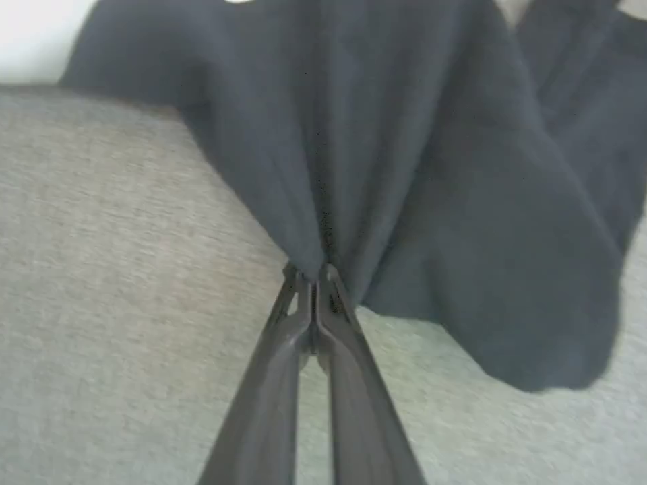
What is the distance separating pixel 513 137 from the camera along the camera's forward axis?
4.86 inches

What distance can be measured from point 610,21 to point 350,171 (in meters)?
0.118

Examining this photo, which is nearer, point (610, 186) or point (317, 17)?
point (317, 17)

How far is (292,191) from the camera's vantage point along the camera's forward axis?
0.120 metres

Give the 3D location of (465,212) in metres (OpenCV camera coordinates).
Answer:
(0.053, -0.011, 0.128)

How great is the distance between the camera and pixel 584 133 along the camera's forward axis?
5.17 inches

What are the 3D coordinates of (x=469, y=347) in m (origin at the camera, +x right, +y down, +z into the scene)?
(0.056, 0.040, 0.131)

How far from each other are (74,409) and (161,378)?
0.037 meters

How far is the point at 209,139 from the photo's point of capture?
118 mm

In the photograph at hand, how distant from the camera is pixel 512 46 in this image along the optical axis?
12.0cm

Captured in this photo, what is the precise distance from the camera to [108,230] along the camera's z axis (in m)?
0.120

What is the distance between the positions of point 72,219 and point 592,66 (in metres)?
0.209

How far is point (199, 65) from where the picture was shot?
0.110m

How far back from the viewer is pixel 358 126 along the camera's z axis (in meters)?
0.124

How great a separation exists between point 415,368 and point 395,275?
0.042m

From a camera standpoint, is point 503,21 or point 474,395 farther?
point 474,395

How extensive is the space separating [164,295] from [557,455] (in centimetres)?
17.6

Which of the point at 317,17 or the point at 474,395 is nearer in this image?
the point at 317,17

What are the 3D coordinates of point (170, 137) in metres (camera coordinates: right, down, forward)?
(-0.059, -0.041, 0.124)

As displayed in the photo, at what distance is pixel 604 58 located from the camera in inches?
5.17

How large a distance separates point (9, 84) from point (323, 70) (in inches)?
4.91
